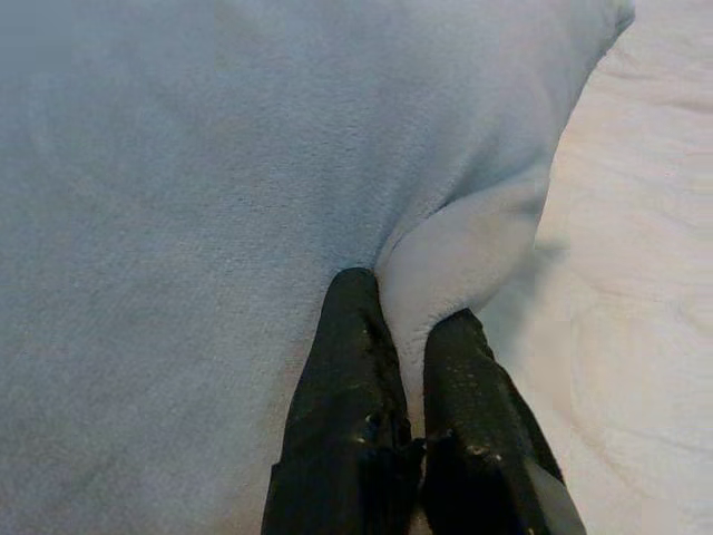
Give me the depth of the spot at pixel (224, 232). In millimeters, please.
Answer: 99
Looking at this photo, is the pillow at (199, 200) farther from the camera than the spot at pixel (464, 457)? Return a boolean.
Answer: True
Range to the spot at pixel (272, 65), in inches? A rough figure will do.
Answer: 4
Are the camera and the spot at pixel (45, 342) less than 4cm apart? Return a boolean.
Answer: False
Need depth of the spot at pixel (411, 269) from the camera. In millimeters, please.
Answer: 92
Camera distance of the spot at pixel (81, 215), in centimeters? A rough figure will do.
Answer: 10
